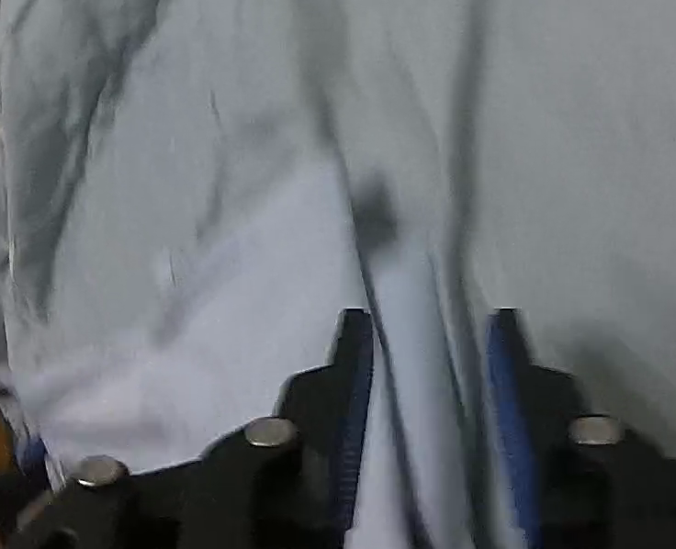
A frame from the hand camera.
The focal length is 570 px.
Input: Judge whether the point at (559, 43) lies more than 2 in away from the camera. Return JSON.
Output: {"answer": true}
Input: Please compare the point at (33, 349) and the point at (340, 148) and say which is nearer to the camera. Return JSON.
Output: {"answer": "point at (340, 148)"}
Input: From the viewpoint of this shot, is the point at (18, 302) under 60 in away? Return JSON.
Output: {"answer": true}
Input: What's the distance from my viewpoint to the point at (539, 93)? In inches, please. Return JSON.
Output: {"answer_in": 5.5}
